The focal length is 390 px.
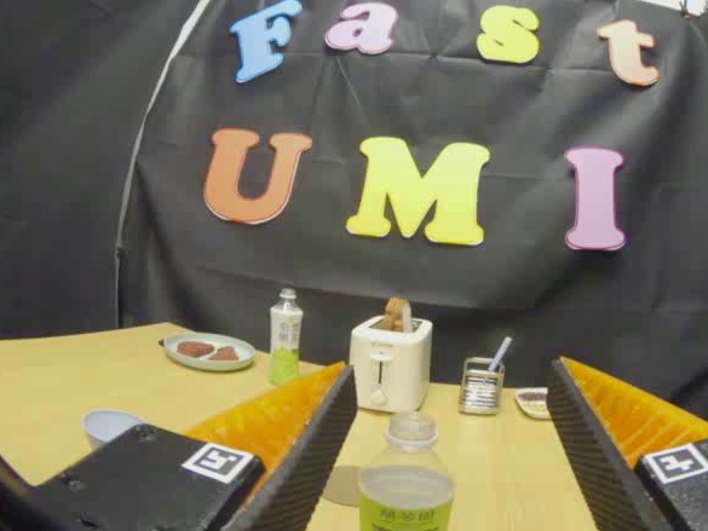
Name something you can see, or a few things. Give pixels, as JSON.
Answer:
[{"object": "wooden table", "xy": [36, 384]}]

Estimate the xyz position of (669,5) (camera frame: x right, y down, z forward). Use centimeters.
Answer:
(94.0, -93.4, 63.4)

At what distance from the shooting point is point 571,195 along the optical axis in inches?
29.04

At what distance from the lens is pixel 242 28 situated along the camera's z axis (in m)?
1.019

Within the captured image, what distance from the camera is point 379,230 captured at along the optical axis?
2.886 ft

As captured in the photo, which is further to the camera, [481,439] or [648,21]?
[648,21]

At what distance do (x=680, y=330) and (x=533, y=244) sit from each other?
43.7cm

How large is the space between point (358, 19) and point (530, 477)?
1.243 m

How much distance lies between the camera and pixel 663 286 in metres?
0.667

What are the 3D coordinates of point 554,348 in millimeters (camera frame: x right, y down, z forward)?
(420, 225, 754)

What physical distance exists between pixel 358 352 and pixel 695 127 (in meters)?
0.966

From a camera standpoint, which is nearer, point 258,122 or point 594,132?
point 594,132

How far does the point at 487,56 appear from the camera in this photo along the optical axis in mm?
804

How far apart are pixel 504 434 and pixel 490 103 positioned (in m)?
0.806

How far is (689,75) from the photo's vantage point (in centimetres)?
60.6

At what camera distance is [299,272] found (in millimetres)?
934

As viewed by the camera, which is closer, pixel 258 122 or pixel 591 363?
pixel 591 363

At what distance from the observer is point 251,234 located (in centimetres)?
97.2
